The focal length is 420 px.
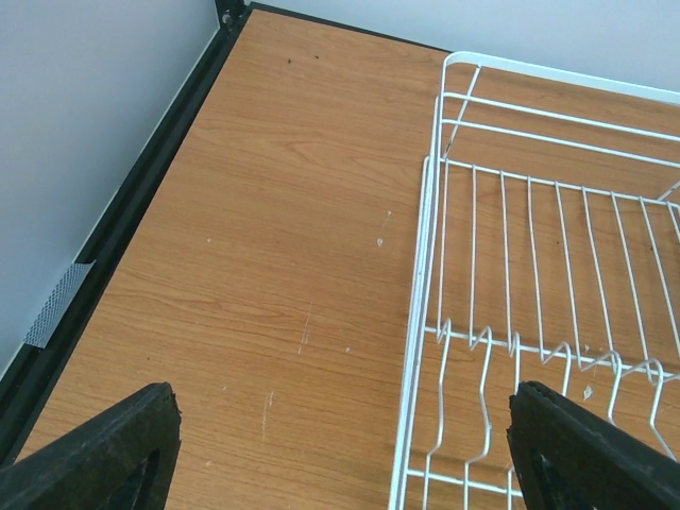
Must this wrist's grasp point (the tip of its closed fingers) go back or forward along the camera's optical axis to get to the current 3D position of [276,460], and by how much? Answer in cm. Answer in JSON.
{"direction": "forward", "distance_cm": 21.8}

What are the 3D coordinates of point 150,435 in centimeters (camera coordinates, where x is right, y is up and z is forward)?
(-3.7, -3.5, 8.1)

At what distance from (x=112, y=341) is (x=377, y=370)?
0.728 ft

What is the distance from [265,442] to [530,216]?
12.97 inches

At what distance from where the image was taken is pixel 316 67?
49.3 centimetres

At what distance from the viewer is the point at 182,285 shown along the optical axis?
36.7cm

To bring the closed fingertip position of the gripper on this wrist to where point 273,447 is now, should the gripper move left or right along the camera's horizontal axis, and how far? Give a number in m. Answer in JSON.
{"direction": "left", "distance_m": 0.050}

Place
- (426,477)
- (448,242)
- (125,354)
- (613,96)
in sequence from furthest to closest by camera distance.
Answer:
(613,96) → (448,242) → (125,354) → (426,477)

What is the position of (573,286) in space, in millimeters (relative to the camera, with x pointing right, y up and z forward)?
(225, -29, 392)

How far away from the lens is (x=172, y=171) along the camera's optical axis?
0.42 metres

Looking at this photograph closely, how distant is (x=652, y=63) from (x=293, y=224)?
467 millimetres

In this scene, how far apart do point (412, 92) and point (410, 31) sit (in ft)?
0.38

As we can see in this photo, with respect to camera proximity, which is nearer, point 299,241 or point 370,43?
point 299,241

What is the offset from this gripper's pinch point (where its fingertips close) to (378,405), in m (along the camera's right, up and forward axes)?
(0.033, -0.086, 0.240)

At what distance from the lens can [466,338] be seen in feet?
1.19

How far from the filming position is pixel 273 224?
39.9 cm

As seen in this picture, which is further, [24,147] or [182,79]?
[182,79]

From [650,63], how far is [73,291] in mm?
676

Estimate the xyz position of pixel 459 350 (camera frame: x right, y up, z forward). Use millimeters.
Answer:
(106, -81, 359)

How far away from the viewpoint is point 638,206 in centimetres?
43.8

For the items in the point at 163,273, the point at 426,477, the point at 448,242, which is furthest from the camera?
the point at 448,242

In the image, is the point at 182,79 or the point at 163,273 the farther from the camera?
the point at 182,79

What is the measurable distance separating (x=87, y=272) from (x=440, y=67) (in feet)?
1.49

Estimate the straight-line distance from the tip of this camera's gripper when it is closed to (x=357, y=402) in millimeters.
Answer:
255

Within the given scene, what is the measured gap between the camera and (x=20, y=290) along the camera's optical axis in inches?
14.14

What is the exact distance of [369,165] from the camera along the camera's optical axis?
43.7 cm

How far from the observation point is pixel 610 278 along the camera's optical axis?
0.40 meters
